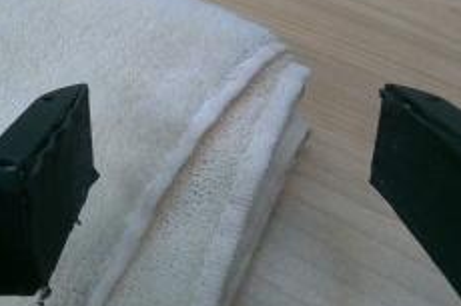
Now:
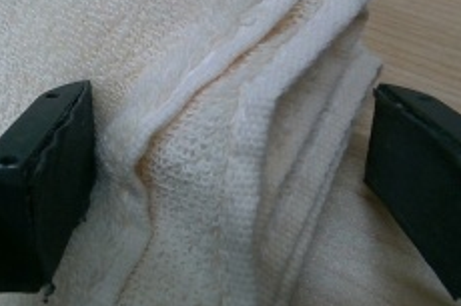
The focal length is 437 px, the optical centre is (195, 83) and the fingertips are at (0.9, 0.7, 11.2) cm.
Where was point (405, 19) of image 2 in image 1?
[333, 91]
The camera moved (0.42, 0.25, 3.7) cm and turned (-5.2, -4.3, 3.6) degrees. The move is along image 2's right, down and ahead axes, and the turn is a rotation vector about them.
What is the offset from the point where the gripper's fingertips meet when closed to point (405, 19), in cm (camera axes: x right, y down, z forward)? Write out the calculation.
Same point in image 1: (333, 91)
Lens distortion: small
Without the rotation = (333, 91) rotated by (5.2, 4.3, -3.6) degrees = (370, 41)
Shift in x = 370 - 405 = -35 px
Pixels from centre = 370 - 195 = 175 px
Depth = (focal length * move right - pixels from centre * move ahead) / shift = (437 * 0.42 - 175 * 3.7) / (-35) = (183.54 - 647.5) / (-35) = -463.96 / (-35) = 13.3 cm
Right of the camera = (x - centre x) * depth / focal length = (405 - 195) * 13.3 / 437 = 6.4 cm
Down from the camera = (y - centre y) * depth / focal length = (19 - 83) * 13.3 / 437 = -1.9 cm
Offset = (right, down, depth) - fingertips = (6.4, -1.9, 13.3) - (0.9, 0.7, 11.2) = (5.5, -2.6, 2.1) cm
Between the fingers? no
